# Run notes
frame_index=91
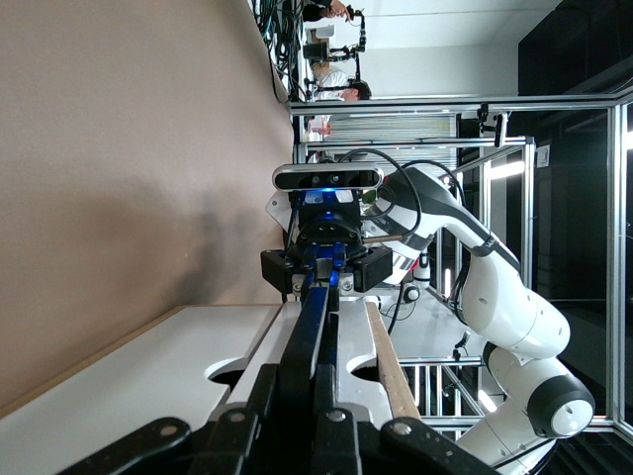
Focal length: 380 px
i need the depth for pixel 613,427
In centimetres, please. 136.1
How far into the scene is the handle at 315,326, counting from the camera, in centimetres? 17.4
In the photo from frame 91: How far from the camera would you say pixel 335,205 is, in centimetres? 38.9
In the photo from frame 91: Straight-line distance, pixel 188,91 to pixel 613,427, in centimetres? 173.0
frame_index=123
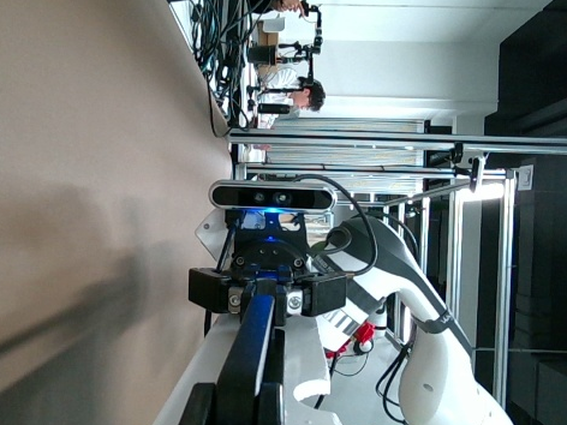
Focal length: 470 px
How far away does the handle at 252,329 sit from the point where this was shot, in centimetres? 18.6
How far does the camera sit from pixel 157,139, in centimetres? 60.9
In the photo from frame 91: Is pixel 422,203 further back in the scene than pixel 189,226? Yes
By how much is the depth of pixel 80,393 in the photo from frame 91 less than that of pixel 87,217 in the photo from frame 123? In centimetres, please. 18.0
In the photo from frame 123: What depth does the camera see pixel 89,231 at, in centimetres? 39.1
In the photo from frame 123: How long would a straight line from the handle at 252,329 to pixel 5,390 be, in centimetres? 18.4
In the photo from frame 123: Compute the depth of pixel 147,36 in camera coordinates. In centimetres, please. 55.0
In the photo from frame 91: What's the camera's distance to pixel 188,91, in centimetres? 44.5
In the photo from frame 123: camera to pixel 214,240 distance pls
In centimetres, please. 44.3
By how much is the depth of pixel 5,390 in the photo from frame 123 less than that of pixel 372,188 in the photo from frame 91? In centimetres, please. 11.4
